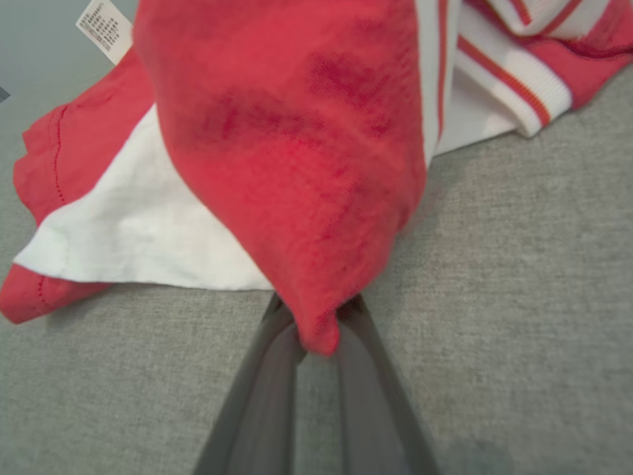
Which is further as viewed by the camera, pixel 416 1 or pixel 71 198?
pixel 71 198

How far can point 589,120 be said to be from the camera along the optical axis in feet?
0.335

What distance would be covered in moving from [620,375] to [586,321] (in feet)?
0.040

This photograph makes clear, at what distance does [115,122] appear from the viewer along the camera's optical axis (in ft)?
0.567

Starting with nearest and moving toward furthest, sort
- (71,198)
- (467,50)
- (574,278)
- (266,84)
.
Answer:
(266,84), (574,278), (467,50), (71,198)

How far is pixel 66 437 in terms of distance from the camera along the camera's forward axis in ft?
0.374

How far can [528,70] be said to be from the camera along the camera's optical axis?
4.00 inches

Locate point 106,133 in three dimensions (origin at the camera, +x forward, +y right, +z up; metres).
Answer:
(0.170, -0.109, 0.054)

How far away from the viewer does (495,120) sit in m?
0.110

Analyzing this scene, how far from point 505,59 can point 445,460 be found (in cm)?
11.1

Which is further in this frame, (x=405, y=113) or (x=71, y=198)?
(x=71, y=198)

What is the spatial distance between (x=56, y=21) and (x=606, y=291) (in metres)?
0.894

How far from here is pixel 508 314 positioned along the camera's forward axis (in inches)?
3.36

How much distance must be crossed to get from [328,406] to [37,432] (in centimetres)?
11.5

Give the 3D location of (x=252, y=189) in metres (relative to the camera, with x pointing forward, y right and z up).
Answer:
(0.071, -0.013, 0.010)

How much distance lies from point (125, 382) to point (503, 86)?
0.156m

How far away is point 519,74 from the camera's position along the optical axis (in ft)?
0.335

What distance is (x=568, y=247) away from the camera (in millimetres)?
88

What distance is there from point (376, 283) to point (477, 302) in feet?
0.087

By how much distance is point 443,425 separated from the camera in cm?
8.0

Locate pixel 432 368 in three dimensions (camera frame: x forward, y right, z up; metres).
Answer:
(0.085, 0.029, -0.032)

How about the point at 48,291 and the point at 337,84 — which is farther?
the point at 48,291

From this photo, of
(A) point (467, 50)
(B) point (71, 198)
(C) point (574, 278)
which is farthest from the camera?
(B) point (71, 198)
